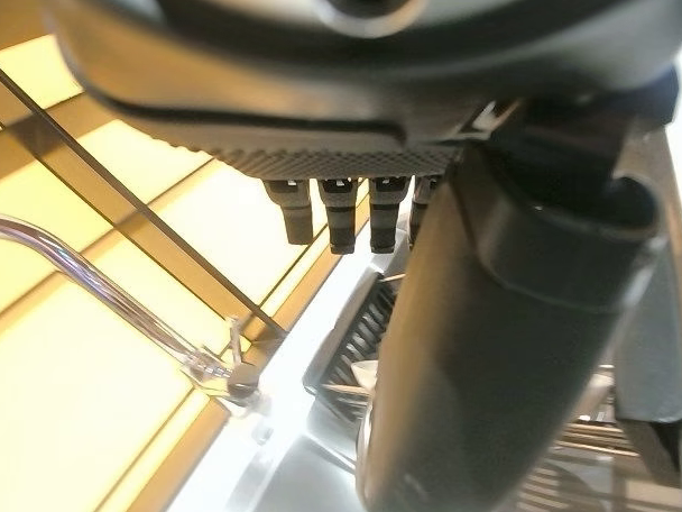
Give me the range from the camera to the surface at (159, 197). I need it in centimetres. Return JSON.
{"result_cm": 57.1}

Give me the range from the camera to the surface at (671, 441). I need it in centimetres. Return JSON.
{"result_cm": 18.3}

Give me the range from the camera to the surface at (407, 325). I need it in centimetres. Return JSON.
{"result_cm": 6.6}

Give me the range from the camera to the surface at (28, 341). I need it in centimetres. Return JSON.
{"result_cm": 43.6}

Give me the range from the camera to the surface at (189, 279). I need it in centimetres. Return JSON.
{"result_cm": 55.6}

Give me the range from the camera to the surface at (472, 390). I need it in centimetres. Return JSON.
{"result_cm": 6.2}

